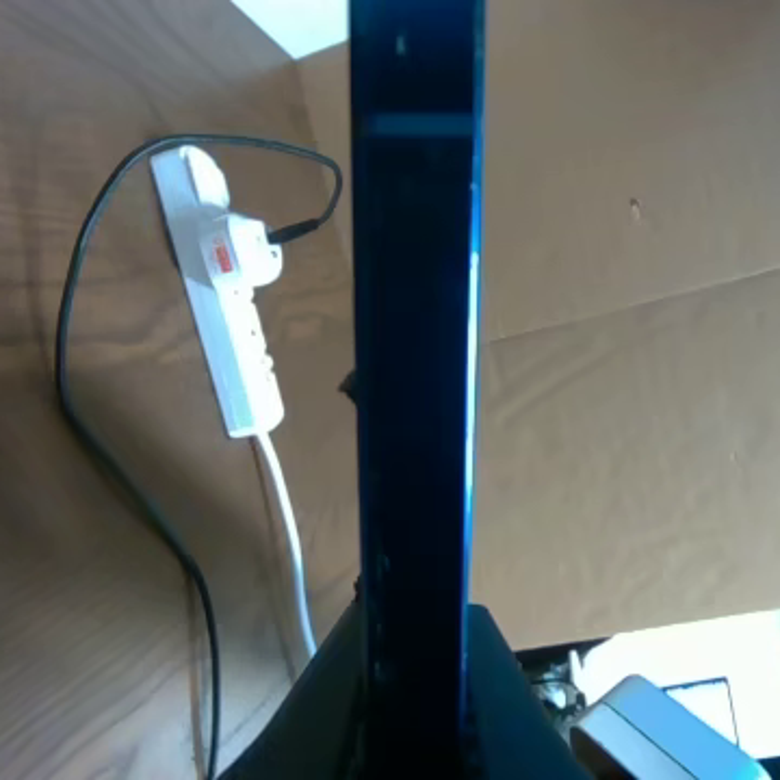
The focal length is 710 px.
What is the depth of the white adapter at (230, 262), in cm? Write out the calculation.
Real span: about 20.5 cm
Edges: (196, 149), (278, 423)
Apparent span = sqrt((278 - 196)^2 + (423 - 149)^2) = 286 px
Distance = focal length * real span / apparent span = 710 * 20.5 / 286 = 50.9 cm
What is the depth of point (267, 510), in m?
0.55
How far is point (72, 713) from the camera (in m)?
0.31
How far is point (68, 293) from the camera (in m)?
0.36
